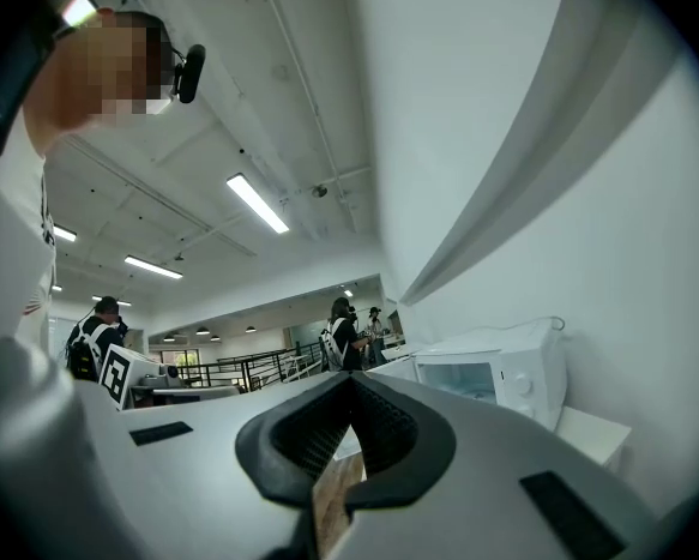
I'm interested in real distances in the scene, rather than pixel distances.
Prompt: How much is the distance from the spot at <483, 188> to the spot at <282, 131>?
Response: 7.2 ft

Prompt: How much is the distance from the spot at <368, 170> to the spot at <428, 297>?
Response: 6.0 ft

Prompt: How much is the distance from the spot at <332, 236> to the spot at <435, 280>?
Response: 9.3 ft

